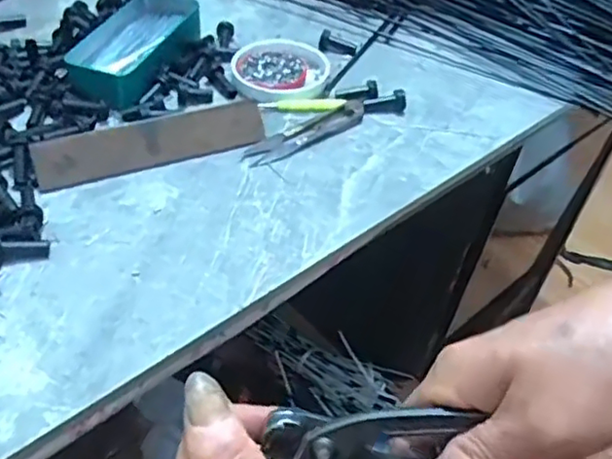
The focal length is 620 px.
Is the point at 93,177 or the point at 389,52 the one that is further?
the point at 389,52

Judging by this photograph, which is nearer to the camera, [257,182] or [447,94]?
[257,182]

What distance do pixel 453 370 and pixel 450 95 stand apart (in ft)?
1.299

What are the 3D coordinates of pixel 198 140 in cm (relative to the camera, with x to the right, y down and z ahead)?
(-8.8, -7.3, 50.8)

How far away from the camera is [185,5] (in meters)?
0.637

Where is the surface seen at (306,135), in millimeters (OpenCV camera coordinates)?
(0, -79, 525)

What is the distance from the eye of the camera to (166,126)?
0.497 meters

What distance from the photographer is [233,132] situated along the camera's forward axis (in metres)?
0.516

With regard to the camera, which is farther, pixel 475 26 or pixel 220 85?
pixel 475 26

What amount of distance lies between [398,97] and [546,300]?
1.154 meters

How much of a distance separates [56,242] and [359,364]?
2.700 ft

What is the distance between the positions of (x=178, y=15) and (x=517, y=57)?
1.143ft

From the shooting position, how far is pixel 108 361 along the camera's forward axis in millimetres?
362

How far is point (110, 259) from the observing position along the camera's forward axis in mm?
420

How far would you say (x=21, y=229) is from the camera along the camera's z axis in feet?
1.364

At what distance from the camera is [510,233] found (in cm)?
160.3

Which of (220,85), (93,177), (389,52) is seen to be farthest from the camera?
(389,52)

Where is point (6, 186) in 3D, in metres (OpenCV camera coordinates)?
(-0.222, -0.032, 0.451)

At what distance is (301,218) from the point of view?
18.10 inches

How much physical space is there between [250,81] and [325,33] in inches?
4.56

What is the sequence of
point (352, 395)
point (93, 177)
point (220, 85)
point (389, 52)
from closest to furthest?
1. point (93, 177)
2. point (220, 85)
3. point (389, 52)
4. point (352, 395)

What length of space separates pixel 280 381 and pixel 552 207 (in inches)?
30.60

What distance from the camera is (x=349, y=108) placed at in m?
0.556
